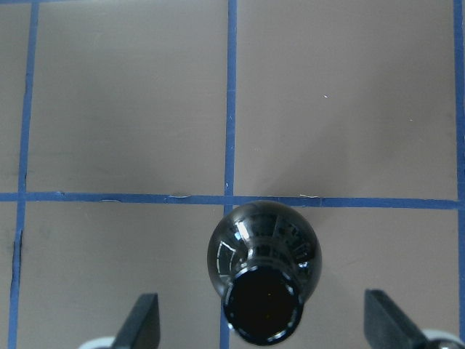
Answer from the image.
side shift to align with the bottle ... Right 0.3 cm
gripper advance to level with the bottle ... 1.0 cm
